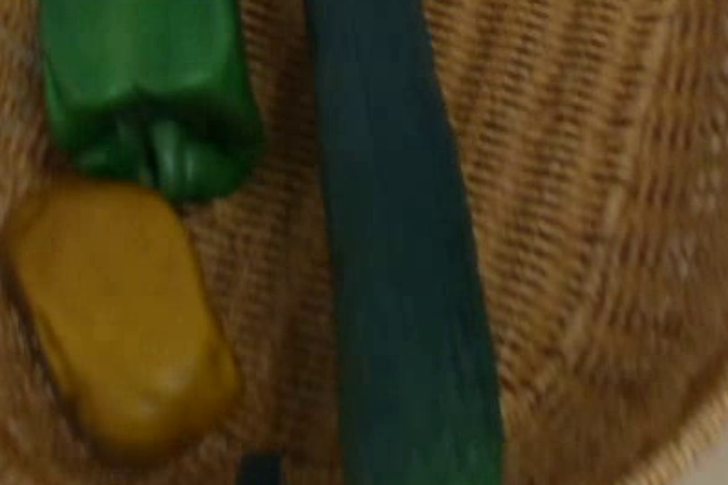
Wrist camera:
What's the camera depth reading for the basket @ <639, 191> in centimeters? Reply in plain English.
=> The depth at the basket @ <639, 191> is 35.8 centimeters.
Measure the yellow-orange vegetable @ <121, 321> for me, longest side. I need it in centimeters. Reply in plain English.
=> Lengthwise, the yellow-orange vegetable @ <121, 321> comes in at around 8.7 centimeters.
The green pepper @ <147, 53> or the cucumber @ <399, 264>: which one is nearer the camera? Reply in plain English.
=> Between the green pepper @ <147, 53> and the cucumber @ <399, 264>, the one that comes first in depth is the cucumber.
